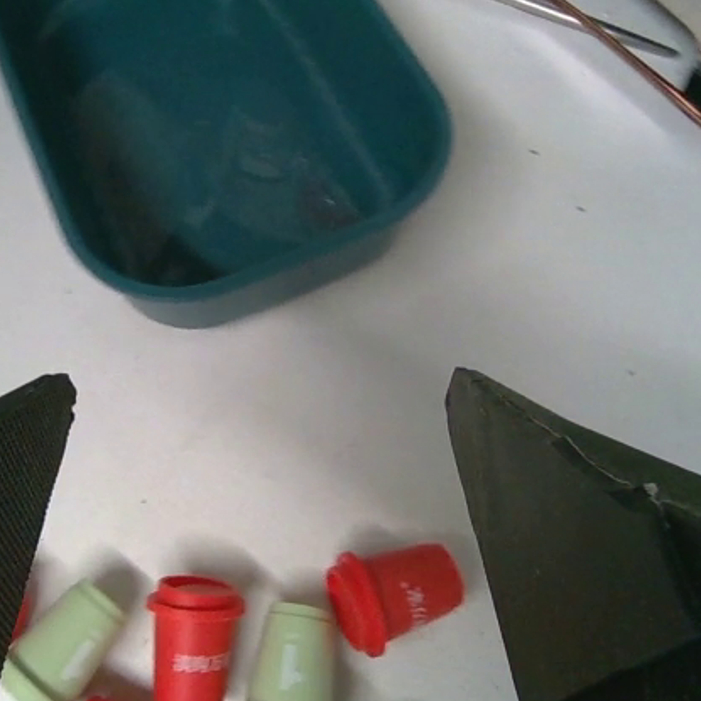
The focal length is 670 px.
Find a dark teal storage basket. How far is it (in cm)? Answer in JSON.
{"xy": [233, 122], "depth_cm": 34.4}
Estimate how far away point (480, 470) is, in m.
0.13
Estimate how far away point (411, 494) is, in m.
0.27
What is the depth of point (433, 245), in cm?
31.6
